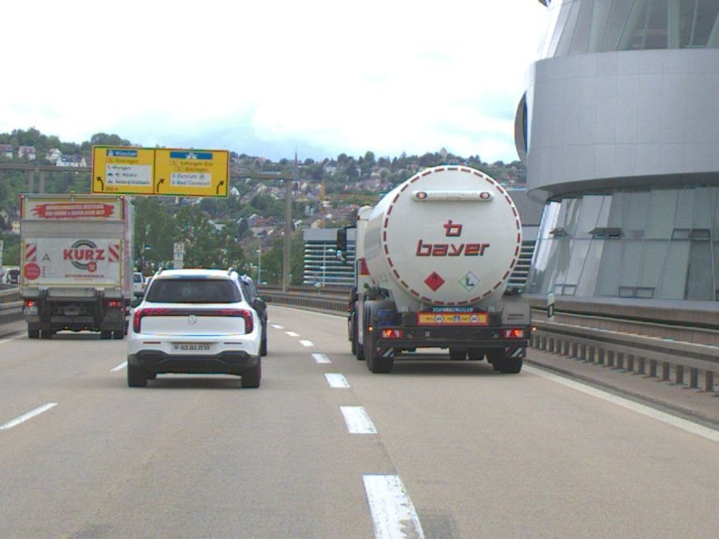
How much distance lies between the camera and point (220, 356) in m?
36.8

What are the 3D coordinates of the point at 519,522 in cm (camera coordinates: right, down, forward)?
(103, 161, 1750)

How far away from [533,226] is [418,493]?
23.7m

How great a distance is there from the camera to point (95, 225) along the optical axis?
216 ft

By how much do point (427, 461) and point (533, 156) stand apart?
20.5m

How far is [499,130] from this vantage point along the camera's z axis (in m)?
43.3

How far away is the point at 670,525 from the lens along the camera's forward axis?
17422 millimetres

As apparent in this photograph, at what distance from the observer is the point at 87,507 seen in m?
18.2

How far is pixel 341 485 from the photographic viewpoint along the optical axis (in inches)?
792

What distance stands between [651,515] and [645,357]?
89.3ft

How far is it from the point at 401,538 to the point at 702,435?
11.8 m

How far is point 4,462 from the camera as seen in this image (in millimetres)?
22461

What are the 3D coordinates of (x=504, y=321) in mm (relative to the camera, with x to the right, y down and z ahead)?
(2289, 813, 43125)

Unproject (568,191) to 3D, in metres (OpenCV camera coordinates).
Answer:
(3.32, -1.23, 43.37)

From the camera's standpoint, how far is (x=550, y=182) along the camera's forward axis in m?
43.4

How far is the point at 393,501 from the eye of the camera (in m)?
19.0

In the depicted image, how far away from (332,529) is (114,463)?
6.05 metres

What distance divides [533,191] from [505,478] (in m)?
22.3
